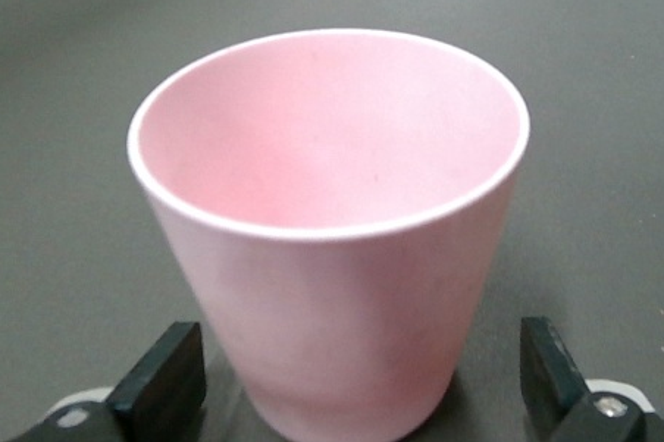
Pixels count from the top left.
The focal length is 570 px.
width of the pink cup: 6.7 cm.
